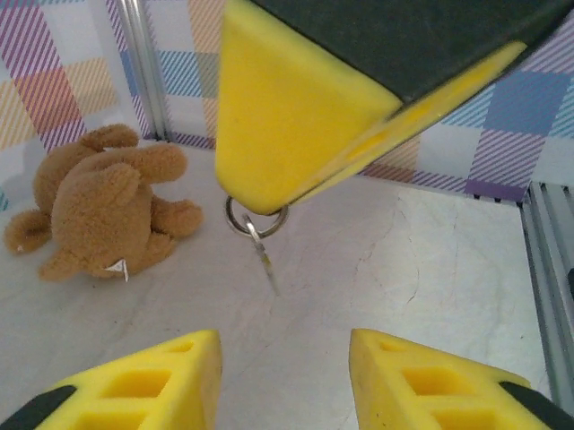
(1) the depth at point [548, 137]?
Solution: 51.7 centimetres
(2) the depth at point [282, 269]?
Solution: 40.8 centimetres
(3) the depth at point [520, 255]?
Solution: 41.6 centimetres
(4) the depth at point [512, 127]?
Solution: 52.8 centimetres
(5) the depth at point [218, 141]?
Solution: 7.3 centimetres
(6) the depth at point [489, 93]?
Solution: 51.9 centimetres
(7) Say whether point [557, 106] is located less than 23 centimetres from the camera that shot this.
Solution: No
